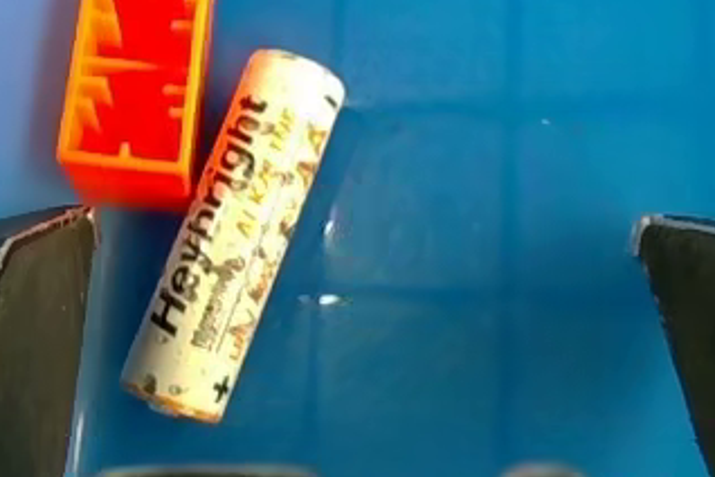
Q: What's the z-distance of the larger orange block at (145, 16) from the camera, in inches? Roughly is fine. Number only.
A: 4
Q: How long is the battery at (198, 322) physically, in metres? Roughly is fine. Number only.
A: 0.05
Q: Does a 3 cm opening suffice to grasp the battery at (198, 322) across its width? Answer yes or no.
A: yes
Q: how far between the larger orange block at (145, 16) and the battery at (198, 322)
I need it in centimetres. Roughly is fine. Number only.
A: 4
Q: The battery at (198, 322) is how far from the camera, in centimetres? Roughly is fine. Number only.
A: 11
